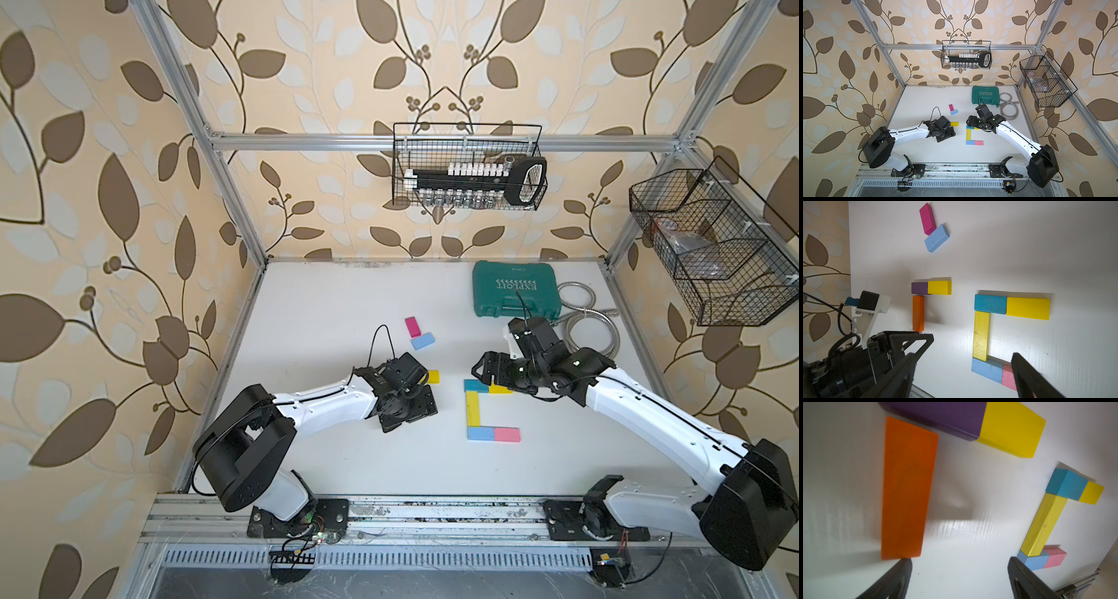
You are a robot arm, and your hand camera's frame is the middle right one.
[request] how much further does the gripper need to advance to be level with the purple block at pixel 920,288
In centimeters, please. Round it. Write numbers in words.
[reply] Twenty centimetres
[request] left or right of the jaws: the purple block at pixel 920,288
[reply] Left
